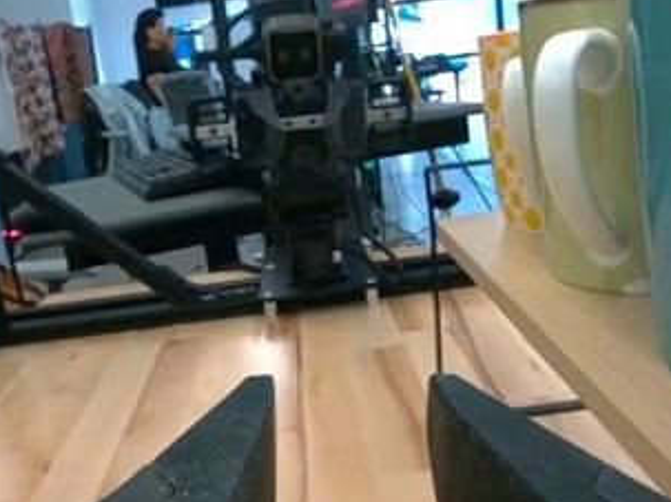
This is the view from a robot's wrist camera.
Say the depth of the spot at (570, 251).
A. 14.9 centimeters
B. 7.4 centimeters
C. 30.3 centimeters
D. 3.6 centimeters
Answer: C. 30.3 centimeters
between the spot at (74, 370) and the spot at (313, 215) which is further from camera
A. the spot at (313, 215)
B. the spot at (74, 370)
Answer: A. the spot at (313, 215)
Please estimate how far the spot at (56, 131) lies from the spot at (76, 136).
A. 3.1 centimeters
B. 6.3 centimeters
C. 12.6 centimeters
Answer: C. 12.6 centimeters
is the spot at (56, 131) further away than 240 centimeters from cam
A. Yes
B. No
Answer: A. Yes
